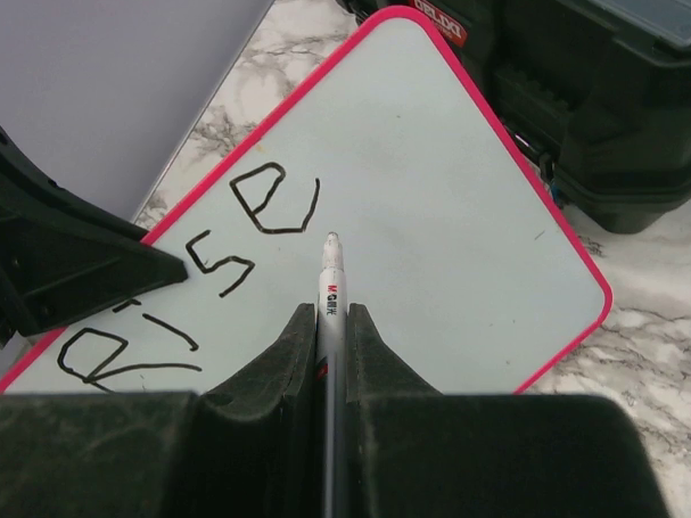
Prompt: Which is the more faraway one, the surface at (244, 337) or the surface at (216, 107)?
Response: surface at (216, 107)

